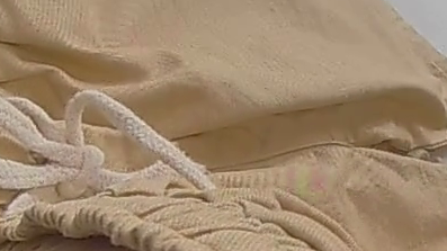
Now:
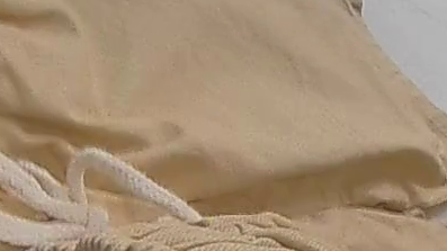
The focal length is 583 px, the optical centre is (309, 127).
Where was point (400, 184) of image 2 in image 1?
[404, 124]
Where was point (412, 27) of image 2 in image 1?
out of view
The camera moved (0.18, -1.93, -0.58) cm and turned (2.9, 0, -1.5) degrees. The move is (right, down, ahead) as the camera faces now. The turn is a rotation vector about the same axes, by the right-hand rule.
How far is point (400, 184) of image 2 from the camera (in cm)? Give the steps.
Match in image 1: (404, 124)
Lens distortion: small
With the camera's turn undone = (404, 124) rotated by (-2.9, 0, 1.5) degrees = (404, 156)
Parallax in y = 156 - 184 = -28 px
Pixels from centre = 156 - 127 = 29 px
Depth = (focal length · move down - pixels from centre · move ahead) / parallax = (583 · (-1.93) - 29 · (-0.58)) / (-28) = (-1125.19 - (-16.82)) / (-28) = -1108.37 / (-28) = 39.6 cm
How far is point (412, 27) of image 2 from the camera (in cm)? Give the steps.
Match in image 1: out of view, so can't triangulate
Depth ≈ 72.5 cm
